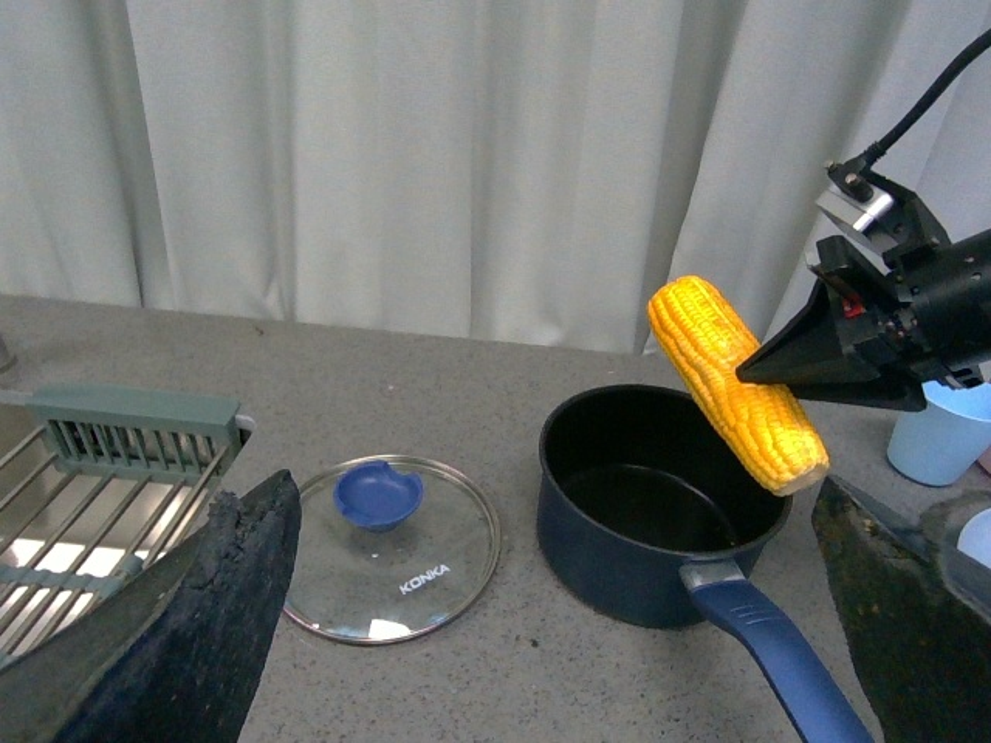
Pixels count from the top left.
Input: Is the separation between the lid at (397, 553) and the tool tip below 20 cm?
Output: no
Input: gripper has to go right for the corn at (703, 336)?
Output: yes
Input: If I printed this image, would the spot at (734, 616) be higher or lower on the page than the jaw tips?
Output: lower
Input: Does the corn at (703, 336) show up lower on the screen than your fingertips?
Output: no
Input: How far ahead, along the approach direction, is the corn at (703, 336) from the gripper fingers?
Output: 0.236 m
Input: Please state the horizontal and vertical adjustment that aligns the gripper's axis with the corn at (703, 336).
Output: right: 0.108 m, then down: 0.086 m
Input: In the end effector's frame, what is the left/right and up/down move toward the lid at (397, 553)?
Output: left: 0.081 m, then down: 0.267 m
